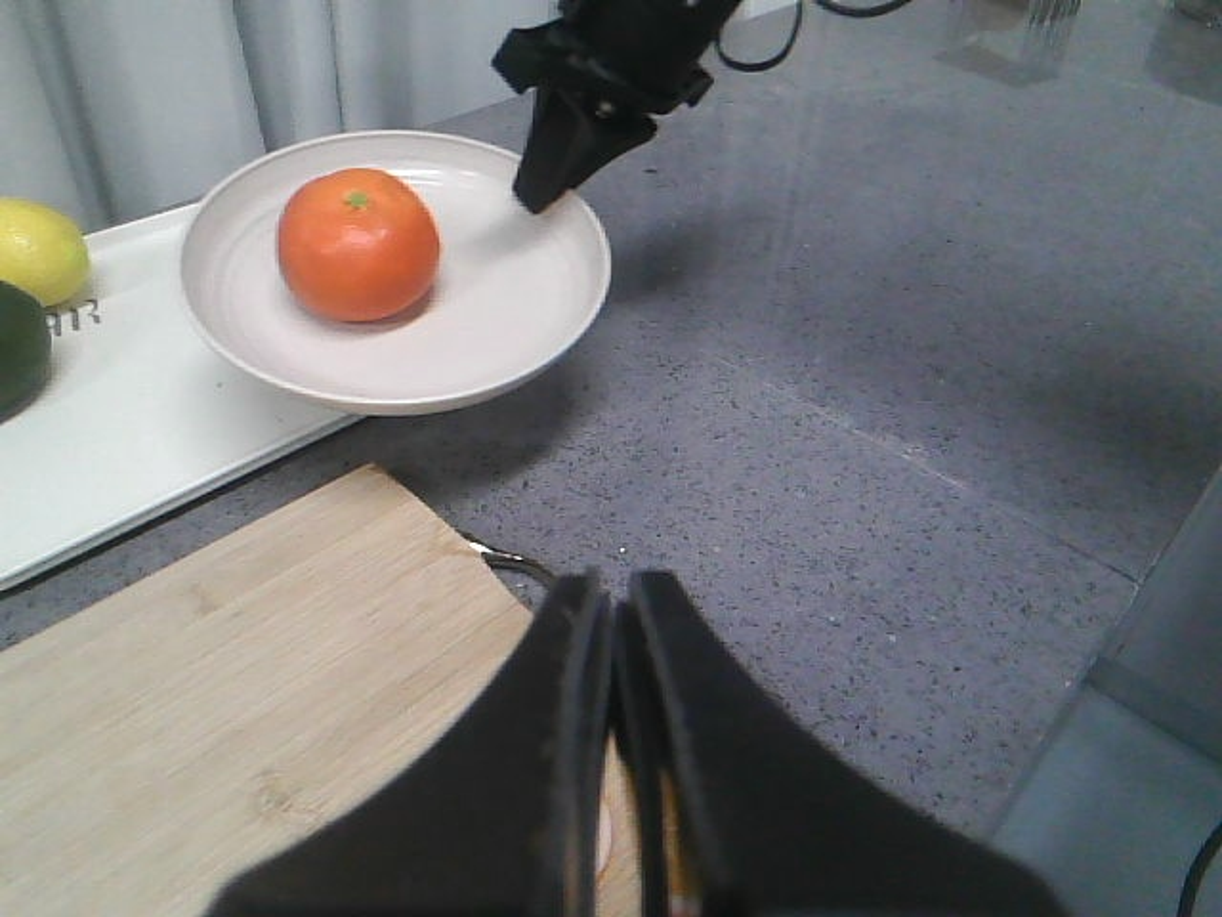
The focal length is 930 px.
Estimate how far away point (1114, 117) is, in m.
0.870
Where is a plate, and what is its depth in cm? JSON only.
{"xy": [520, 287], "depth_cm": 47.2}
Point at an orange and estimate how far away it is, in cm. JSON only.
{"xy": [358, 243], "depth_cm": 41.0}
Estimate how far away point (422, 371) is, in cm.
42.7
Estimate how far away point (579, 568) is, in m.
0.417
